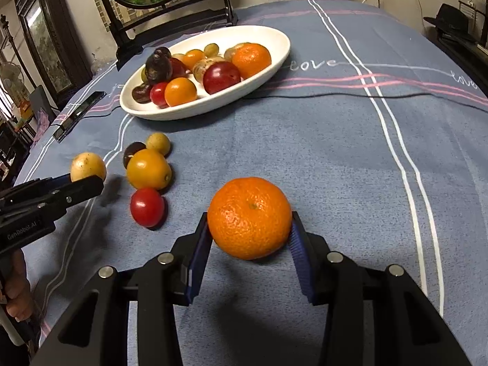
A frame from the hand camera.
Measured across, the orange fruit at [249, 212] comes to 43 millimetres.
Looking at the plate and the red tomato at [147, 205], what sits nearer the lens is the red tomato.
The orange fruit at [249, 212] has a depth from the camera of 98 millimetres.
